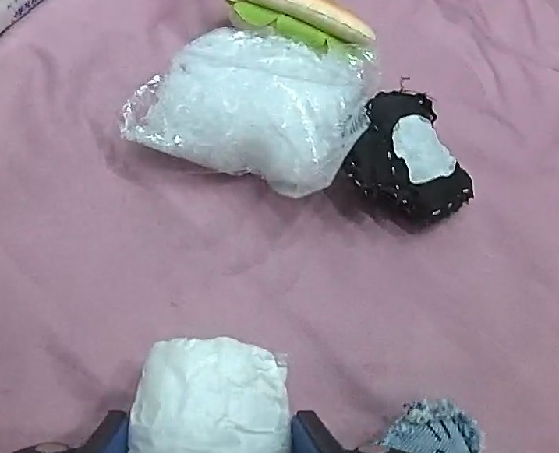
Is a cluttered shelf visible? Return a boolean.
False

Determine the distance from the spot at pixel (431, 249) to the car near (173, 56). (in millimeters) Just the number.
Not in this picture

